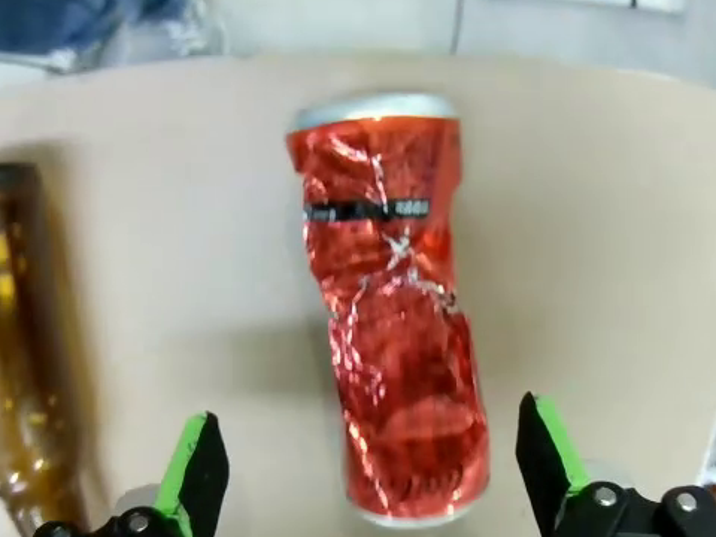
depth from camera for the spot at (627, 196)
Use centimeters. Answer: 18.0 centimeters
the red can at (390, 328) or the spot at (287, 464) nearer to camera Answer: The red can at (390, 328)
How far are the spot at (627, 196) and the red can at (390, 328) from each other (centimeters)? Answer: 10.7 centimeters
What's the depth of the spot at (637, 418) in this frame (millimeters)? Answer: 197 millimeters
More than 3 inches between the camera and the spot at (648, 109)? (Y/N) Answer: Y
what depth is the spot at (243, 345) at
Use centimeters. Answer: 18.6 centimeters
